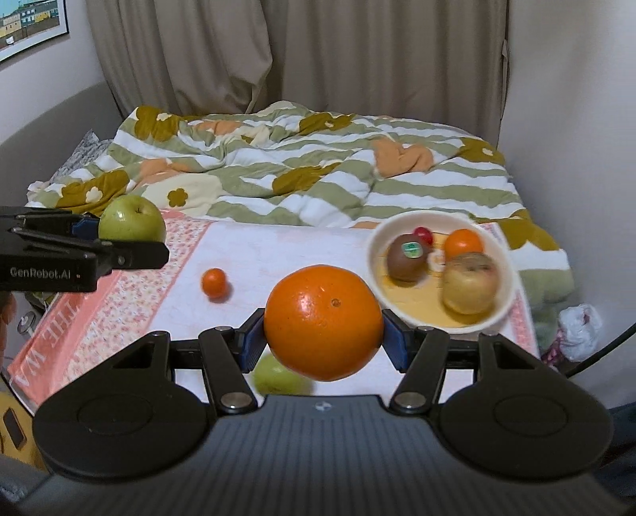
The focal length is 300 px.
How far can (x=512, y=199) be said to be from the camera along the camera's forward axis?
2.479 feet

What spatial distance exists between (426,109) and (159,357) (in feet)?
5.092

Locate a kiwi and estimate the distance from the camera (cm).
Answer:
(408, 258), 33.9 cm

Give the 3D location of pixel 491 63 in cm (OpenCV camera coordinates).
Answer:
(77.1, -83.9, 100.1)

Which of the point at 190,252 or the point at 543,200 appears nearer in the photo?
the point at 190,252

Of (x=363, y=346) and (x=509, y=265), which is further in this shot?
(x=509, y=265)

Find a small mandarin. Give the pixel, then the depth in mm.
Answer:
(214, 283), 343 mm

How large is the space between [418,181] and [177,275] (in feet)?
2.422

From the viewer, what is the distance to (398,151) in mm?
935

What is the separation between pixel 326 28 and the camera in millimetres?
1108

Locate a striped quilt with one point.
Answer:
(302, 179)

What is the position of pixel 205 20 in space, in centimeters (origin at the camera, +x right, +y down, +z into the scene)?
(-55.3, -107.5, 102.1)

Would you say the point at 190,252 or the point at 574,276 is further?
the point at 574,276

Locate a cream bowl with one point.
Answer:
(495,318)

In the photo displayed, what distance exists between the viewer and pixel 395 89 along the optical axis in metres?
1.270

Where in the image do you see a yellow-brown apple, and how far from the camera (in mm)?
(471, 284), 284 mm

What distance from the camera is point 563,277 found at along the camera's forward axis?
0.461 meters

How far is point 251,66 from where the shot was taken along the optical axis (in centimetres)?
115.4

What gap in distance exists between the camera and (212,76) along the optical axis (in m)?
1.223

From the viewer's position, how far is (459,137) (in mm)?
1057

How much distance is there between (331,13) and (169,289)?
133.6cm

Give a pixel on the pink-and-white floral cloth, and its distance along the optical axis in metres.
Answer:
[278,254], 0.412 metres

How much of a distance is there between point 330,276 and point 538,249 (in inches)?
22.79
